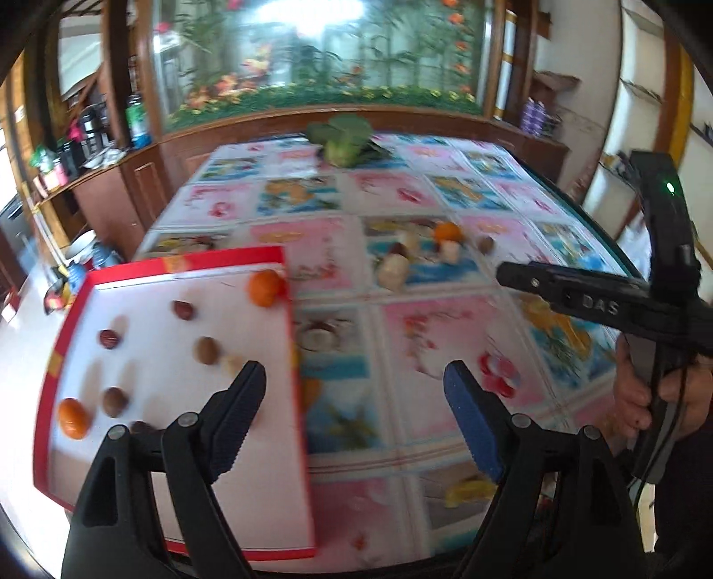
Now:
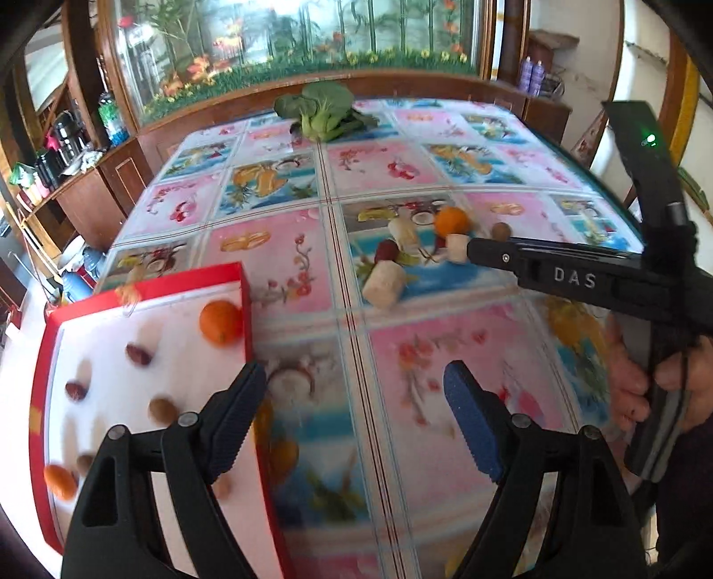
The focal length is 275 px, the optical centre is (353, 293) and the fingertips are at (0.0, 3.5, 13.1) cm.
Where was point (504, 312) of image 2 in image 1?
[486, 300]
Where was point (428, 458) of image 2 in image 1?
[429, 397]
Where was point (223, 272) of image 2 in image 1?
[269, 253]
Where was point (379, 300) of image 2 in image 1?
[390, 285]
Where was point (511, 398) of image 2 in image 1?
[493, 361]
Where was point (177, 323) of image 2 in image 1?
[221, 289]
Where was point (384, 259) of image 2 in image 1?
[394, 257]
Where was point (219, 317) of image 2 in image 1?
[269, 281]
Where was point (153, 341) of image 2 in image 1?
[196, 302]
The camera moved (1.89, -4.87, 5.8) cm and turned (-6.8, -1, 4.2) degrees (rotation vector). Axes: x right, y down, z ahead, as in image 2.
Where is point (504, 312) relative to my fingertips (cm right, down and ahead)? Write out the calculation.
Same point in image 1: (486, 300)
Lens distortion: large, but it has little effect on this depth
Without the rotation = (486, 300) rotated by (6.8, 1, -4.2) degrees = (492, 257)
Parallax in y = 257 - 312 = -55 px
Pixels from centre = 257 - 293 = -36 px
Depth = (focal length * move down - pixels from centre * move ahead) / parallax = (275 * (-4.87) - (-36) * 5.8) / (-55) = (-1339.25 - (-208.8)) / (-55) = -1130.45 / (-55) = 20.6 cm
Right of the camera ~ 12.7 cm
Down from the camera ~ 1.6 cm
From the fingertips = (right, down, depth) - fingertips = (12.7, 1.6, 20.6) - (0.0, 3.5, 13.1) = (12.7, -1.9, 7.5) cm
Is that point where the fingertips would close? no
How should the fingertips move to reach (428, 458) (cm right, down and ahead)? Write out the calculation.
Same point in image 1: (429, 397)
Lens distortion: too large to triangulate
Depth ~ 14.1 cm
Right of the camera ~ 4.6 cm
Down from the camera ~ 10.0 cm
From the fingertips = (right, down, depth) - fingertips = (4.6, 10.0, 14.1) - (0.0, 3.5, 13.1) = (4.6, 6.5, 1.0) cm
Is that point where the fingertips would close? no
